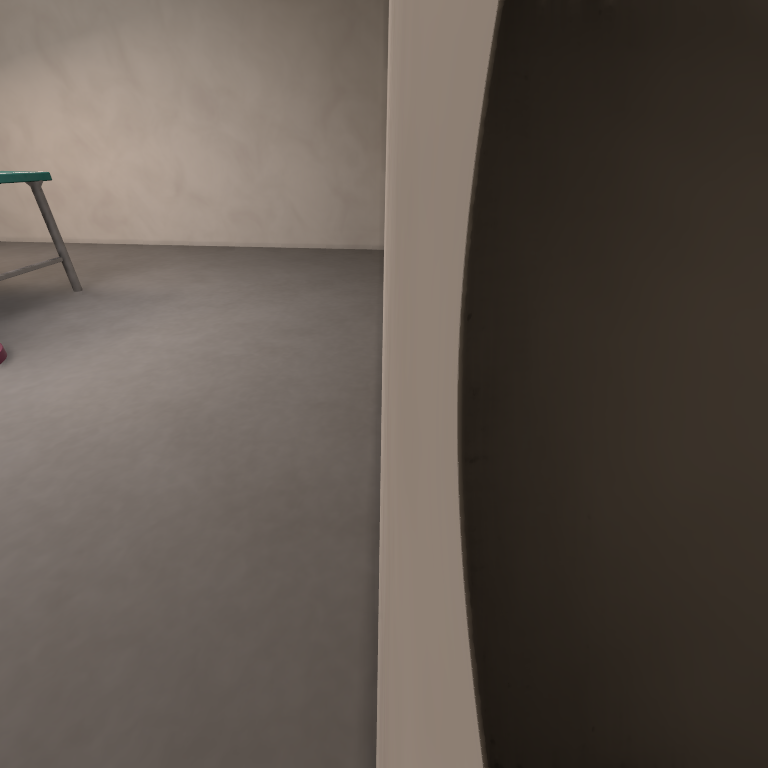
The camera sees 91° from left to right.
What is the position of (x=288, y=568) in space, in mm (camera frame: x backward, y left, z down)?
(-922, 236, 457)

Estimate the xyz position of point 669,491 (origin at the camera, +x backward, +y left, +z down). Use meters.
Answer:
(-0.108, -0.083, 0.031)

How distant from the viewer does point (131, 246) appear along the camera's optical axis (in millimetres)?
4097

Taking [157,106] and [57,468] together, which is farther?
[157,106]

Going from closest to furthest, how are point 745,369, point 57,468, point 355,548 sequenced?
point 745,369
point 355,548
point 57,468

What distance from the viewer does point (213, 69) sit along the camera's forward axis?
11.190ft

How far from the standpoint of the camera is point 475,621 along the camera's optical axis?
1.038ft

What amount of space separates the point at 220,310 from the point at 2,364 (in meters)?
1.078

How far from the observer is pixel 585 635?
0.150 metres

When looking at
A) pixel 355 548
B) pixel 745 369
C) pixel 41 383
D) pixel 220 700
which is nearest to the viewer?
pixel 745 369

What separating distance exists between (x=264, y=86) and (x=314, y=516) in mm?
4074

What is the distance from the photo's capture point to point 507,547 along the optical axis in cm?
24.2

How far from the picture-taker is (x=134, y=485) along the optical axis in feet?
3.748

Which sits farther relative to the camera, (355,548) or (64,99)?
(64,99)

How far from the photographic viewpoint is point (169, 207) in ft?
13.137

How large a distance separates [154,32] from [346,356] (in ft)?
12.250

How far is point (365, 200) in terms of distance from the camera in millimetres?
3963

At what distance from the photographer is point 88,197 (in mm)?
3957

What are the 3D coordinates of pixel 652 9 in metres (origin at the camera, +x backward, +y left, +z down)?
(-0.118, -0.085, -0.119)

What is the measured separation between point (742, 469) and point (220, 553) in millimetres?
1083

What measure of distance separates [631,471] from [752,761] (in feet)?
0.225

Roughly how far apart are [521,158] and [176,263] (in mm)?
3971
